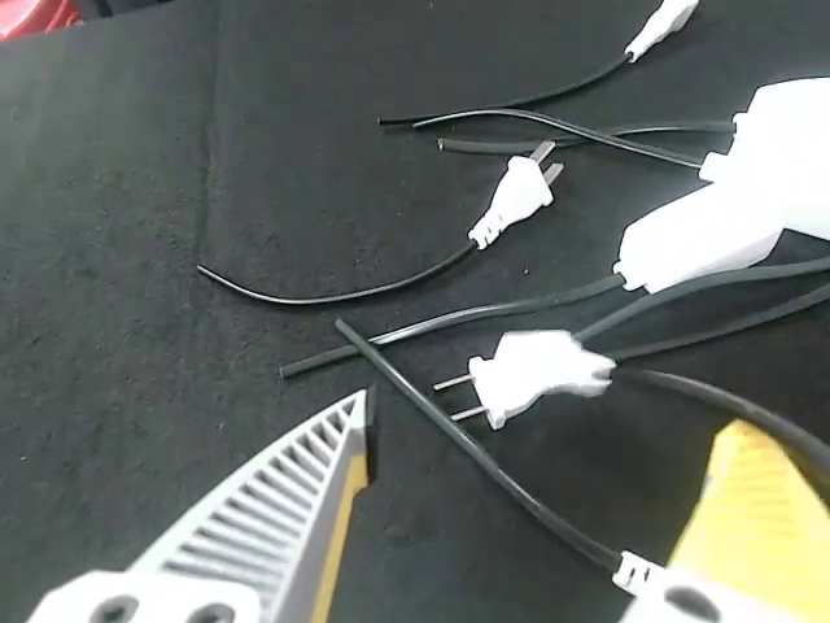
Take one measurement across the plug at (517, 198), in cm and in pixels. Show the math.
True size ≈ 2.0 cm
Opposite edges: (502, 177), (529, 215)
Size in pixels = sqrt((529 - 502)^2 + (215 - 177)^2) = 47 px
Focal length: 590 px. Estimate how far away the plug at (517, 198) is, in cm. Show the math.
Distance = focal length * true size / size in pixels = 590 * 2.0 / 47 = 25.1 cm
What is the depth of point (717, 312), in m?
0.22
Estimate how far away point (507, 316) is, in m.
0.23
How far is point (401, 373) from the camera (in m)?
0.22
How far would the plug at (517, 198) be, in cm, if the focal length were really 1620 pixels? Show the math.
Distance = focal length * true size / size in pixels = 1620 * 2.0 / 47 = 68.9 cm
